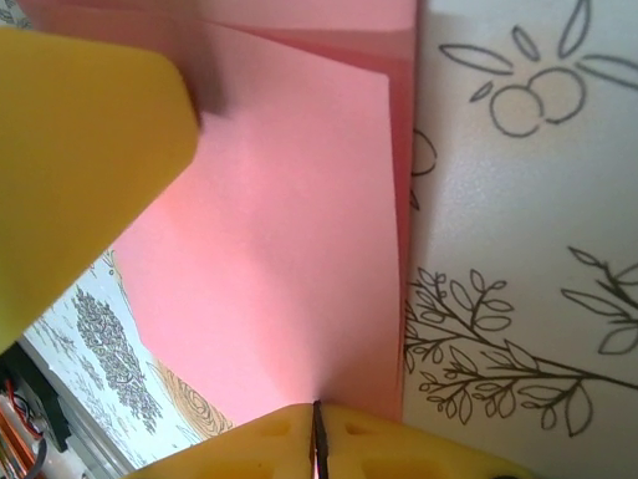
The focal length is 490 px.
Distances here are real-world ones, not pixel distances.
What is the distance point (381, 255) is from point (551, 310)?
2.2cm

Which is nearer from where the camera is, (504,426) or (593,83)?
(593,83)

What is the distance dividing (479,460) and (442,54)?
2.09 inches

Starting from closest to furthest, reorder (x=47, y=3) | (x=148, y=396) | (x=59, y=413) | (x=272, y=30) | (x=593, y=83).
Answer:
(x=593, y=83)
(x=272, y=30)
(x=47, y=3)
(x=148, y=396)
(x=59, y=413)

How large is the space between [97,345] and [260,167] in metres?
0.149

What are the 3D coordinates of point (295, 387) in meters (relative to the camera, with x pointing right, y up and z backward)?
(-0.005, -0.029, -0.096)

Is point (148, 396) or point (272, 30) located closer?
point (272, 30)

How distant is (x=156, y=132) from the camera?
0.213 ft

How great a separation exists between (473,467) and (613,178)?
43mm

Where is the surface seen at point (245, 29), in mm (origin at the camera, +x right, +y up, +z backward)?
(-10, 28, -65)

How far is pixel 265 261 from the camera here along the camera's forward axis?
8.5cm

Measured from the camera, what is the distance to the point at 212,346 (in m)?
0.115

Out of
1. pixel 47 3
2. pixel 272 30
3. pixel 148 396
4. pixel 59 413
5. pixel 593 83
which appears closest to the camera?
pixel 593 83

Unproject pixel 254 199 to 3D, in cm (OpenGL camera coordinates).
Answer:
(-1.1, 0.7, -8.0)

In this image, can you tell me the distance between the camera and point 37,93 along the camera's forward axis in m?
0.052

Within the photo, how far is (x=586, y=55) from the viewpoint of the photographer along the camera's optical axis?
0.134ft

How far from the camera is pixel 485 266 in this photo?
0.184 feet

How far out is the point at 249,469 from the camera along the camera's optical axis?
0.070 meters

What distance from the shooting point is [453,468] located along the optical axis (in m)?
0.065

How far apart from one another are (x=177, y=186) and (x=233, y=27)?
37mm

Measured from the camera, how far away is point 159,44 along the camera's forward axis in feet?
0.261

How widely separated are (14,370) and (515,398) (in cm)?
37.9

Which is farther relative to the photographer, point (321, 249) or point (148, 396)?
point (148, 396)
